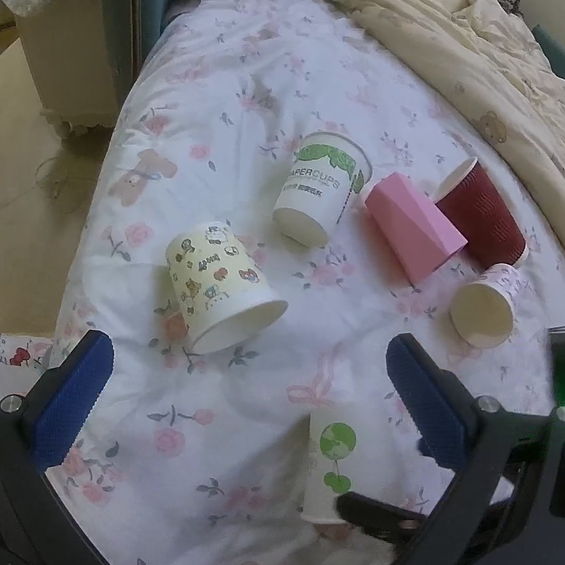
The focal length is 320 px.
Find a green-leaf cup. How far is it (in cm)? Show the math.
Pixel: (317, 189)
Edge pixels: (289, 171), (347, 204)
Apparent size = sqrt((347 - 289)^2 + (204 - 171)^2) = 67 px
Physical size ≈ 5.3 cm
Depth = focal length * physical size / apparent size = 320 * 5.3 / 67 = 25.3 cm
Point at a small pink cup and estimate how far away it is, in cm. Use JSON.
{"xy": [487, 307], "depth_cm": 22.6}
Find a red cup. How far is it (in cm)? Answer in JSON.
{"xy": [482, 216], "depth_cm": 27.0}
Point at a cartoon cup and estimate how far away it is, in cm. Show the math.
Pixel: (218, 285)
Edge pixels: (180, 313), (252, 259)
Apparent size = sqrt((252 - 180)^2 + (313 - 259)^2) = 90 px
Physical size ≈ 5.6 cm
Depth = focal length * physical size / apparent size = 320 * 5.6 / 90 = 19.9 cm
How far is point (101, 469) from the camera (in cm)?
14.8
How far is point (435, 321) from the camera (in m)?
0.263
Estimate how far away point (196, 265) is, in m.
0.193
